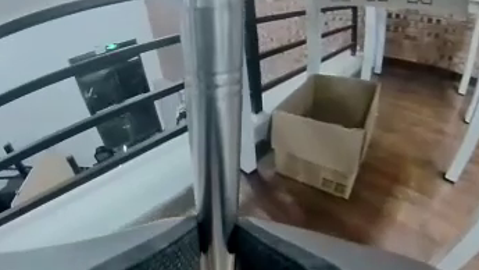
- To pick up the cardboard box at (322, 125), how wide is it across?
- 29.1 cm
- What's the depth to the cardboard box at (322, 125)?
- 55.0 cm
